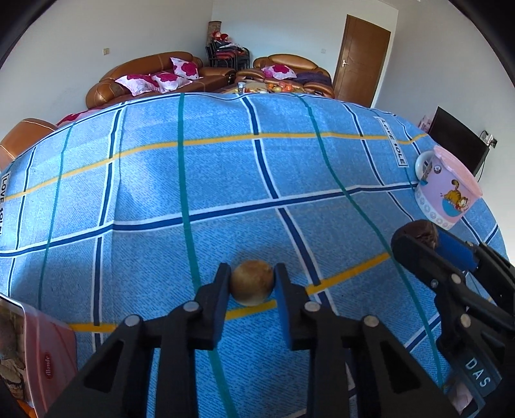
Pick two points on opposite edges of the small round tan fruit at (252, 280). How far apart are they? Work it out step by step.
Real size ~ 2.7 cm
Opposite edges: (252, 259), (252, 306)
Size in pixels = 306 - 259 = 47 px
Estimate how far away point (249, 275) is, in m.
0.10
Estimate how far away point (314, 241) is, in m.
0.15
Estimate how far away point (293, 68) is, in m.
2.53
